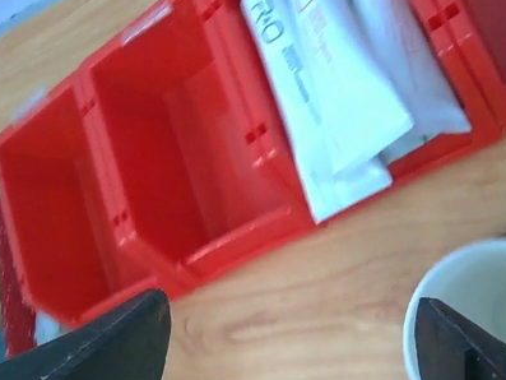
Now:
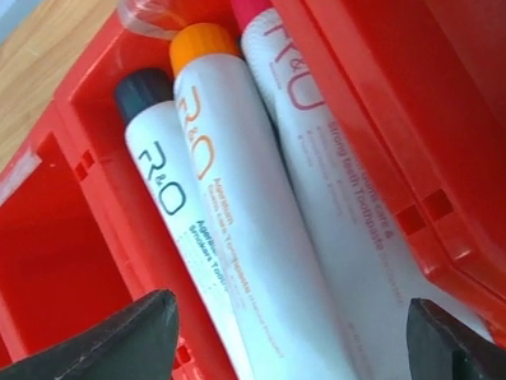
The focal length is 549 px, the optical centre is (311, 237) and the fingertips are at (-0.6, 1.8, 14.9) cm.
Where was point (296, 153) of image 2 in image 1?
[364, 4]
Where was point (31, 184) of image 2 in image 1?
[158, 27]
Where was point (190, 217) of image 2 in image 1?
[283, 43]
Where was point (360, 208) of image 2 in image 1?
[400, 36]
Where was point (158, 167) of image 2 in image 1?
[266, 13]
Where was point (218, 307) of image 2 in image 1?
[290, 103]
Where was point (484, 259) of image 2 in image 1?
[475, 44]
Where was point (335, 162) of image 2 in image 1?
[388, 9]
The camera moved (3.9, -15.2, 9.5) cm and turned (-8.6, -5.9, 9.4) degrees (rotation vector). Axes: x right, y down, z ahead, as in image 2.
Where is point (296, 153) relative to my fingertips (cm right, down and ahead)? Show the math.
Match in image 1: (364, 4)
Lens distortion: small
Corrected for the turn = (364, 4) rotated by (8.6, 5.9, -9.4) degrees = (378, -115)
Parallax in y = -115 - 153 = -268 px
Pixels from centre = -115 - 237 = -352 px
Depth = (focal length * move down - pixels from centre * move ahead) / parallax = (549 * (-15.2) - (-352) * 9.5) / (-268) = (-8344.8 - (-3344)) / (-268) = -5000.8 / (-268) = 18.7 cm
Right of the camera = (x - centre x) * depth / focal length = (296 - 311) * 18.7 / 549 = -0.5 cm
Down from the camera = (y - centre y) * depth / focal length = (153 - 237) * 18.7 / 549 = -2.9 cm
From the fingertips = (right, down, depth) - fingertips = (-0.5, -2.9, 18.7) - (-0.6, 1.8, 14.9) = (0.1, -4.7, 3.8) cm
If I closed now, would that point be between the fingertips? no
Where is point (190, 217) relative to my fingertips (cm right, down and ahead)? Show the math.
Match in image 1: (283, 43)
Lens distortion: small
Corrected for the turn = (283, 43) rotated by (8.6, 5.9, -9.4) degrees = (299, -51)
Parallax in y = -51 - 217 = -268 px
Pixels from centre = -51 - 237 = -288 px
Depth = (focal length * move down - pixels from centre * move ahead) / parallax = (549 * (-15.2) - (-288) * 9.5) / (-268) = (-8344.8 - (-2736)) / (-268) = -5608.8 / (-268) = 20.9 cm
Right of the camera = (x - centre x) * depth / focal length = (190 - 311) * 20.9 / 549 = -4.6 cm
Down from the camera = (y - centre y) * depth / focal length = (217 - 237) * 20.9 / 549 = -0.8 cm
From the fingertips = (right, down, depth) - fingertips = (-4.6, -0.8, 20.9) - (-0.6, 1.8, 14.9) = (-4.0, -2.6, 6.0) cm
If I closed now, would that point be between the fingertips? no
